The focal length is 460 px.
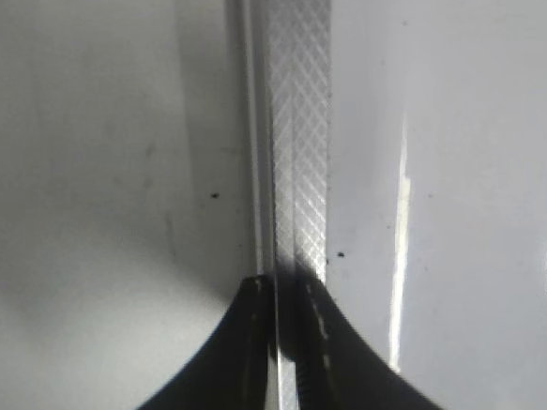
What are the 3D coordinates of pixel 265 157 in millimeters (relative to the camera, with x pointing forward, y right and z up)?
(106, -2, 11)

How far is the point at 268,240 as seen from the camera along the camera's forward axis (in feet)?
0.373

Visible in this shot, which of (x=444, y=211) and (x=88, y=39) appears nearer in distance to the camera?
(x=88, y=39)

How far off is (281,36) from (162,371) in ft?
0.295

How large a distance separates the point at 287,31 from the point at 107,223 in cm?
5.8

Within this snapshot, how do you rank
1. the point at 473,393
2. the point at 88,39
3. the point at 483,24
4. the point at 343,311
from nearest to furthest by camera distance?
1. the point at 88,39
2. the point at 483,24
3. the point at 343,311
4. the point at 473,393

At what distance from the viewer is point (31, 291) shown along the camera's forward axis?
105 mm

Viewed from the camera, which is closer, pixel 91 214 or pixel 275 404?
pixel 91 214

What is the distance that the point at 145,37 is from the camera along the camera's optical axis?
93 mm

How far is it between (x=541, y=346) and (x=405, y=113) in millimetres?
110

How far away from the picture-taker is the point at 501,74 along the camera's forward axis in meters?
0.121

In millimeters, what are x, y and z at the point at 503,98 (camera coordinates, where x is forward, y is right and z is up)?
(124, 61, 28)

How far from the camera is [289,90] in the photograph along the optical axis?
9.9 centimetres

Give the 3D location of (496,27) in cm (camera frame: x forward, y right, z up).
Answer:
(11.5, 5.5, 4.4)

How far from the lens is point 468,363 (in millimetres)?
160

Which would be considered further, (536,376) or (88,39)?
(536,376)

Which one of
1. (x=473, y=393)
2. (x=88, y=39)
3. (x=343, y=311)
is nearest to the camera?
(x=88, y=39)

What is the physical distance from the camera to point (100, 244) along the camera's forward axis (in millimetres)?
106

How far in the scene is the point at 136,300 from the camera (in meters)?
0.114

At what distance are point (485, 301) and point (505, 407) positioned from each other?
2.17 inches

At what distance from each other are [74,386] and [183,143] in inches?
2.65

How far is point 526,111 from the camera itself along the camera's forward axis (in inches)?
5.02

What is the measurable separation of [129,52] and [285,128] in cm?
3.6
